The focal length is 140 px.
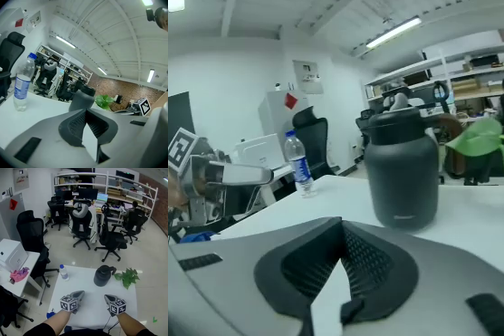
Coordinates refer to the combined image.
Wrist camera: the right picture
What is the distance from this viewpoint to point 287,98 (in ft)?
4.676

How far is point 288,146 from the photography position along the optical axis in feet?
1.419

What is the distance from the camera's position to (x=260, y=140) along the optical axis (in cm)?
87.6

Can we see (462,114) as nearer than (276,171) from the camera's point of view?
No

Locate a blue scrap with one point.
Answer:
(194, 237)

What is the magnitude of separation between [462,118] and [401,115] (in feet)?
9.248

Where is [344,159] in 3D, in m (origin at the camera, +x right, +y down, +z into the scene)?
(0.158, -0.176, 2.655)

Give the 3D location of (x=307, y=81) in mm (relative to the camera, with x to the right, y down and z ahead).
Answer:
(-489, -1392, 1922)

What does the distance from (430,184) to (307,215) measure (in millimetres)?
319

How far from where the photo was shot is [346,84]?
267.9cm

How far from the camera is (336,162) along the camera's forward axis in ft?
8.309

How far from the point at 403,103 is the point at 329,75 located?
5.980 feet

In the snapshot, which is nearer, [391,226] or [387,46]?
[391,226]

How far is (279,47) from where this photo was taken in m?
1.648

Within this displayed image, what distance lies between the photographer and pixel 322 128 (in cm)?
122.2

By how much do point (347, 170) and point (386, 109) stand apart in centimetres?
162.7

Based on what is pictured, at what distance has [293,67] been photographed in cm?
174.6

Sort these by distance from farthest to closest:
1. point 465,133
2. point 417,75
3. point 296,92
point 417,75 → point 296,92 → point 465,133
